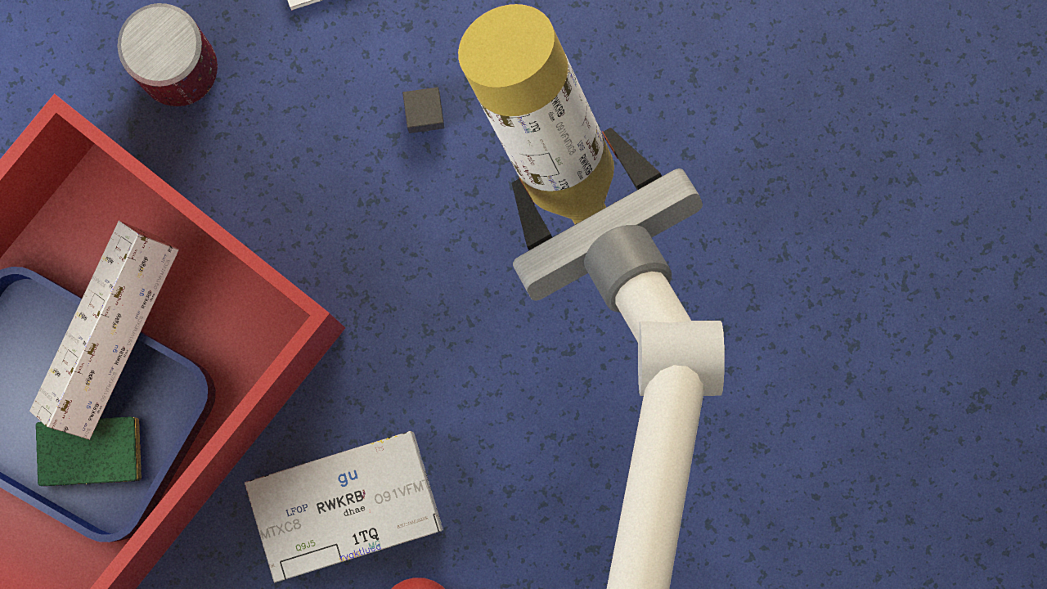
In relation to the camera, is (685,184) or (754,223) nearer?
(685,184)

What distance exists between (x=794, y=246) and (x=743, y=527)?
10.31 inches

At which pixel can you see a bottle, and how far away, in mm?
(537, 110), 1649 mm

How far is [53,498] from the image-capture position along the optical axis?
196.7 centimetres

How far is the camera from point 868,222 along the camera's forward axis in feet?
6.550

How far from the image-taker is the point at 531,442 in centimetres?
197.8

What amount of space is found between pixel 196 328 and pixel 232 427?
200 millimetres

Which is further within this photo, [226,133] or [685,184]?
[226,133]

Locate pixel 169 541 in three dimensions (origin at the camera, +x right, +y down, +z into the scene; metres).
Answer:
(-0.318, 0.221, 1.941)

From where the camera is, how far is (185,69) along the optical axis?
1896 millimetres

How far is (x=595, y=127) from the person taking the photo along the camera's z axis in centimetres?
172.9

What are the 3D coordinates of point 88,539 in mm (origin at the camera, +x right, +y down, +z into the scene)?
(-395, 223, 1966)

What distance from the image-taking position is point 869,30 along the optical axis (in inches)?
79.23

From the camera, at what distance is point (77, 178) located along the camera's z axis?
1.995 meters

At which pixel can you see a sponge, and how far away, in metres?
[90,456], 1.941 metres

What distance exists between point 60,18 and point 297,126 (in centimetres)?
24.4

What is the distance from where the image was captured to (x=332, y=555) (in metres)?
1.910

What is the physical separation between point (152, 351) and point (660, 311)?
561 mm

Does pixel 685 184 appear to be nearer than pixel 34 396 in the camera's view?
Yes
